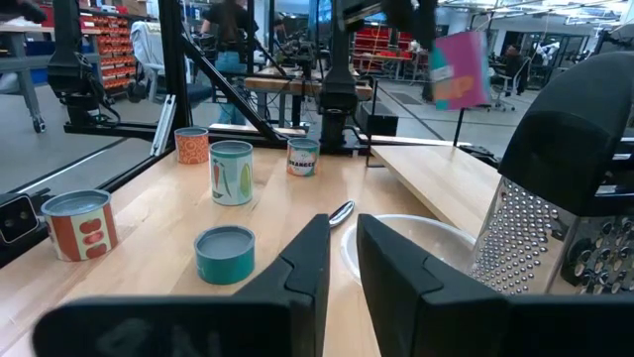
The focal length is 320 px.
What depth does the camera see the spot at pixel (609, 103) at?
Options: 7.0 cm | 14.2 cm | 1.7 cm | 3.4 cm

14.2 cm

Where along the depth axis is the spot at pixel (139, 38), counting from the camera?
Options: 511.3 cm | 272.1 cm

272.1 cm

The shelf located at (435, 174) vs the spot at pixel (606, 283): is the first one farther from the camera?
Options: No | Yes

Yes

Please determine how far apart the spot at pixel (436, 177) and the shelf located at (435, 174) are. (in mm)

16 mm

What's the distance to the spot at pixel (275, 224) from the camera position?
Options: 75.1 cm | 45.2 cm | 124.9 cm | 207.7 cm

45.2 cm

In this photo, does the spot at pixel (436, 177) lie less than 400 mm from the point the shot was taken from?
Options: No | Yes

No

